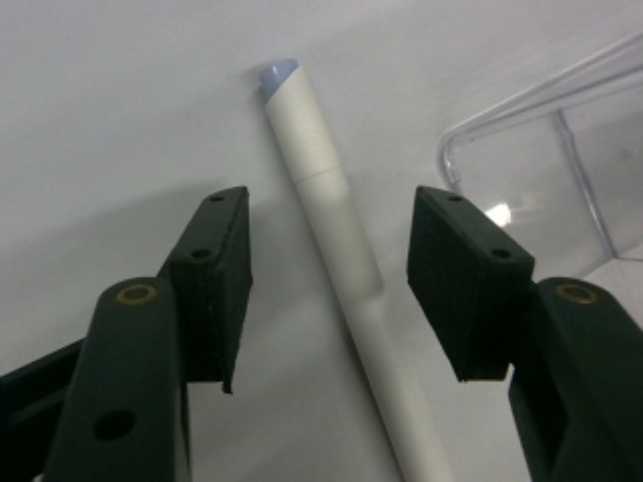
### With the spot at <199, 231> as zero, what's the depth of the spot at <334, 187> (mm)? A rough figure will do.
31 mm

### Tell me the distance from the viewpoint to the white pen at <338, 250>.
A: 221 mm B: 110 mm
B

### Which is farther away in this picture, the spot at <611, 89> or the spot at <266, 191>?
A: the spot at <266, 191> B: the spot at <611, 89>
B

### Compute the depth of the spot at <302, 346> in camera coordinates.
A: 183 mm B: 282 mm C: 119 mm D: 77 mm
C

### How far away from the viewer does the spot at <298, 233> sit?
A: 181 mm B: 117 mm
B

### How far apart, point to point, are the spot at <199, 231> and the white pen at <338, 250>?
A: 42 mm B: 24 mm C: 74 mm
A

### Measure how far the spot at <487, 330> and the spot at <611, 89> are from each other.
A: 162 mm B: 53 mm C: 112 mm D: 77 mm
C

